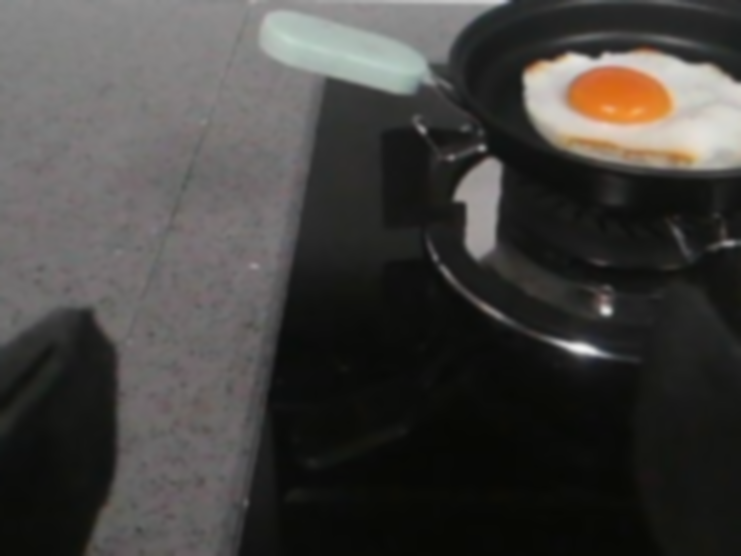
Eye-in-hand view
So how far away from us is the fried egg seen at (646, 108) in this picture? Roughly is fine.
approximately 41 cm
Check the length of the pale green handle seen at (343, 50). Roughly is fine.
approximately 7 cm
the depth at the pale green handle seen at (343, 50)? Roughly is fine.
approximately 37 cm
